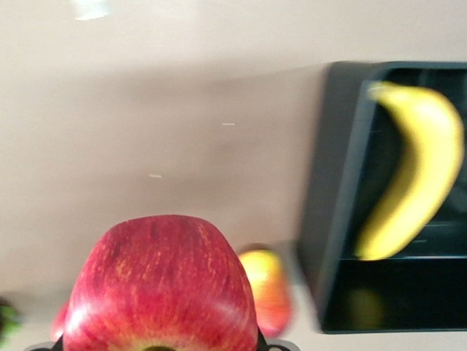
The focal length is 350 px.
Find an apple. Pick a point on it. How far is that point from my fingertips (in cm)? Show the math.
Where the fingertips would meet: at (167, 319), depth ≈ 16.4 cm
Apple: at (161, 319), depth ≈ 9.7 cm
Forward = object depth − fingertip depth = 9.7 − 16.4 = -6.7 cm
Right of the fingertips ≈ 0.3 cm
Down from the fingertips ≈ -2.6 cm
Distance = √(forward² + right² + down²) = √((-6.7)² + 0.3² + (-2.6)²) = 7.2 cm
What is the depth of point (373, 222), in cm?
37.0
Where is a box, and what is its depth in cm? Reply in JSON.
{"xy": [415, 289], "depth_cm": 36.9}
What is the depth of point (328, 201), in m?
0.29
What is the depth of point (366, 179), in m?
0.36
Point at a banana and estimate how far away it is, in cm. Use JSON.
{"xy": [428, 122], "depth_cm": 30.2}
